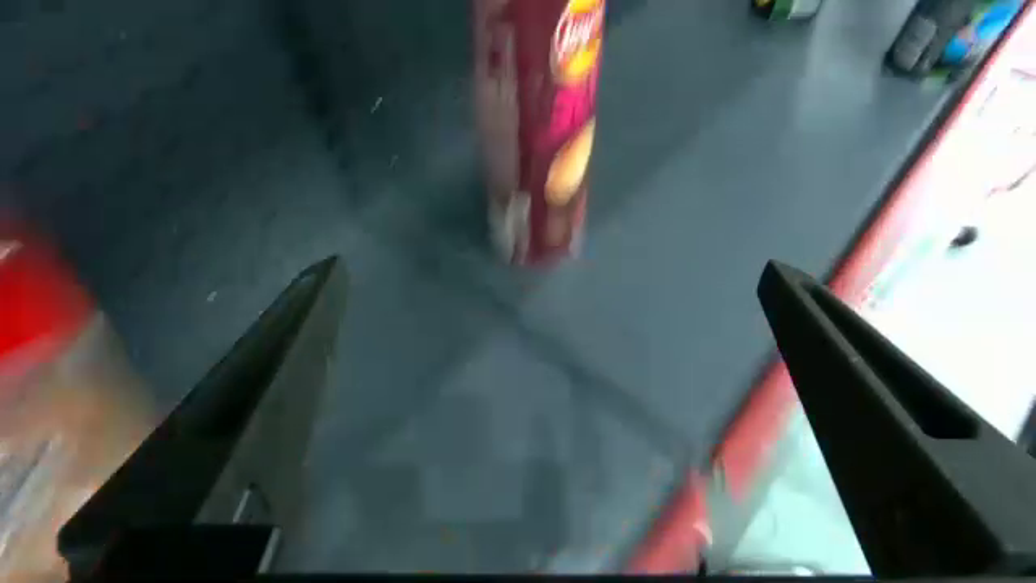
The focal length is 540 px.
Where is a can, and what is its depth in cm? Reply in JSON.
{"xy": [538, 38], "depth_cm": 23.5}
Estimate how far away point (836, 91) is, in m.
0.465
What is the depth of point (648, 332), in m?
0.331
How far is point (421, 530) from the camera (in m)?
0.272
